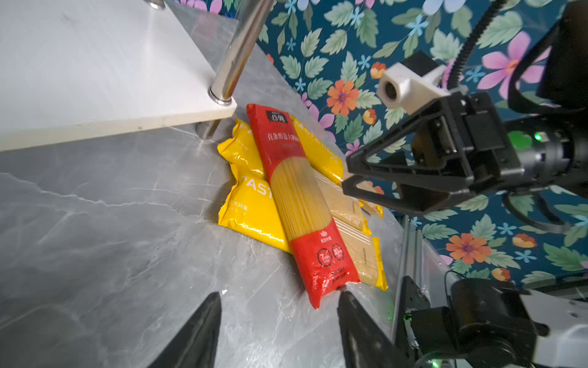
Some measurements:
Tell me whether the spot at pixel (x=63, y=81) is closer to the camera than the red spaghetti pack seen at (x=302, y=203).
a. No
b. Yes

b. Yes

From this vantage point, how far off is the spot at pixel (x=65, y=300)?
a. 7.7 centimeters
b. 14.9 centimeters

b. 14.9 centimeters

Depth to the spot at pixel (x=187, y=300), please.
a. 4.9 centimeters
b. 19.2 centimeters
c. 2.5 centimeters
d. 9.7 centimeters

b. 19.2 centimeters

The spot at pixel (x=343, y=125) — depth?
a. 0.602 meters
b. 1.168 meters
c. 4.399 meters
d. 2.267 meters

a. 0.602 meters

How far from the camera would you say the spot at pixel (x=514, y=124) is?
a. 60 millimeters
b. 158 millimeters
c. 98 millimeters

b. 158 millimeters

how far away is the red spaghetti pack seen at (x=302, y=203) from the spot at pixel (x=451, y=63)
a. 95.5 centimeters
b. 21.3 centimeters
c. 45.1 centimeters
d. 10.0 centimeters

c. 45.1 centimeters

